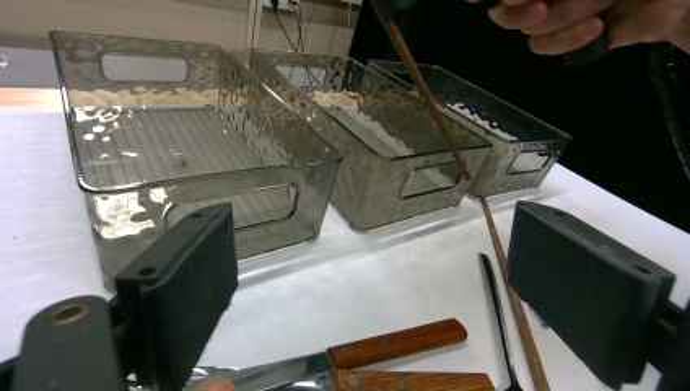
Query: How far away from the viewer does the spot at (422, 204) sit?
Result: Around 34.2 centimetres
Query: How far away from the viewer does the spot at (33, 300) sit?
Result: Around 19.1 centimetres
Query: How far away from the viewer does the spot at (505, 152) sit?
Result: Around 37.6 centimetres
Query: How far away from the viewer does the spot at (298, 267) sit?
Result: Around 25.9 centimetres
